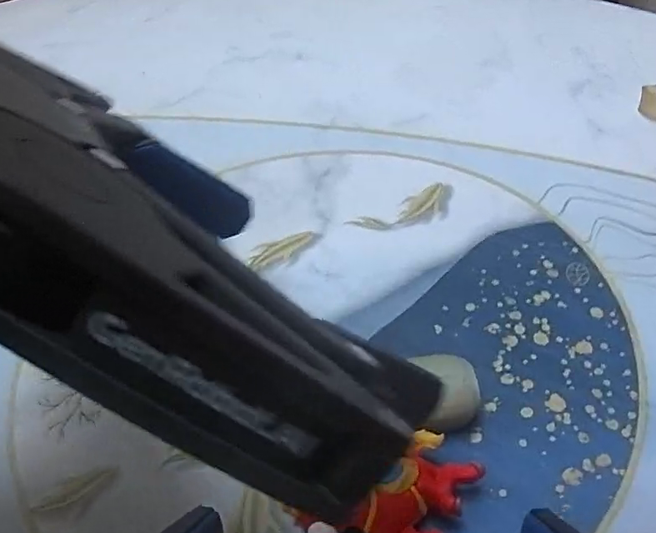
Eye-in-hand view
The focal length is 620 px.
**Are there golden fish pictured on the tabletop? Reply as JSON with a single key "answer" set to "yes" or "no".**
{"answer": "yes"}

**Tell me the distance between the camera and the spot at (383, 43). [millimeters]**
429 mm

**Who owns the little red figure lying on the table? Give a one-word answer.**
Unknown

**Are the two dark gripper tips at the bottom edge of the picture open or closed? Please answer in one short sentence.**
The gripper is open, with its two tips spread well apart.

**Camera distance of the spot at (414, 510), in millimeters?**
166 mm

**Work out how far the spot at (568, 241) is from the camera's viewpoint. [millimeters]**
262 mm

